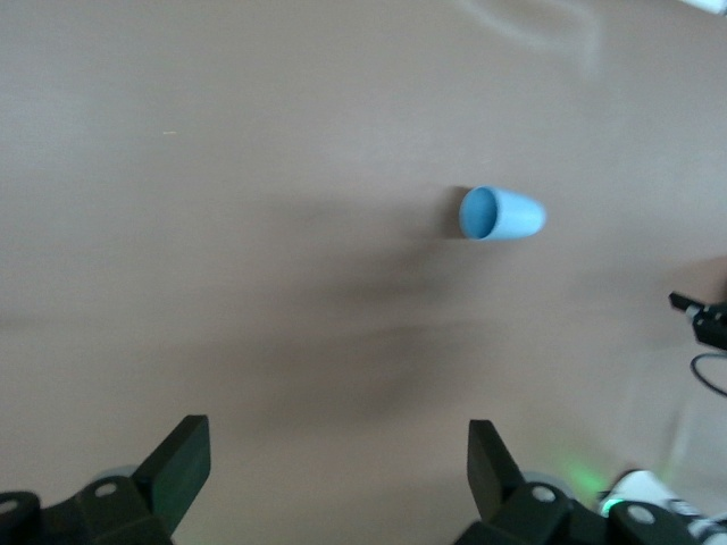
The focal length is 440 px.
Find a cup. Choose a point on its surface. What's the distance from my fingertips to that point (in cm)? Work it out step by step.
Where the fingertips would meet: at (339, 443), depth ~ 16.4 cm
Cup: at (493, 212), depth ~ 62.8 cm
Ahead = object depth - fingertip depth = 62.8 - 16.4 = 46.4 cm
Right of the fingertips ~ 19.1 cm
Down from the fingertips ~ -15.4 cm
Distance = sqrt(ahead**2 + right**2 + down**2) = sqrt(46.4**2 + 19.1**2 + (-15.4)**2) = 52.5 cm
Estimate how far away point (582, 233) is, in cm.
76.6
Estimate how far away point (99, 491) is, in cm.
10.4
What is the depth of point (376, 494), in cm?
71.0
